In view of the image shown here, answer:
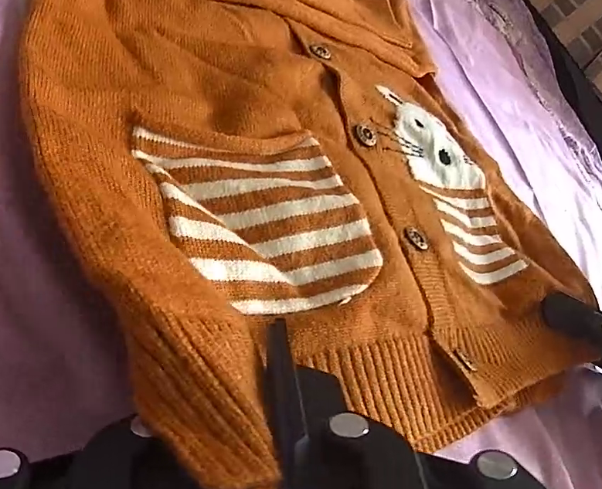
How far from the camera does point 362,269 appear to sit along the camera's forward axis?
0.562 feet

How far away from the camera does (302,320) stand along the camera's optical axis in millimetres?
147

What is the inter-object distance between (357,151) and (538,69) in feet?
2.192

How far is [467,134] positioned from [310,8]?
0.479 ft

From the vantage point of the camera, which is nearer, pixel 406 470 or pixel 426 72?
pixel 406 470

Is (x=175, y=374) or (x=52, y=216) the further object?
(x=52, y=216)

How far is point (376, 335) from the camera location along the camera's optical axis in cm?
15.8

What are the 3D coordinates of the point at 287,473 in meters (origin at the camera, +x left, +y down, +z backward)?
(0.002, 0.041, -0.078)

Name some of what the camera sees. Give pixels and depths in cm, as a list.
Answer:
- cardigan (251,144): 17.6 cm

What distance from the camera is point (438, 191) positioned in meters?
0.253

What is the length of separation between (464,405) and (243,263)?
0.322ft

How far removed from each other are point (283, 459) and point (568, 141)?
68.1cm

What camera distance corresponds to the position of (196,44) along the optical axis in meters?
0.197

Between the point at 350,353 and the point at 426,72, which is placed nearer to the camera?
the point at 350,353

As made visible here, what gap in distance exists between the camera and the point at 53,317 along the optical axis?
0.354 ft

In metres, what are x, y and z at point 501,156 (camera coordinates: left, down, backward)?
(-0.172, -0.072, -0.374)

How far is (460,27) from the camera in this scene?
54.3 centimetres

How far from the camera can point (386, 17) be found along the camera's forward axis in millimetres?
362
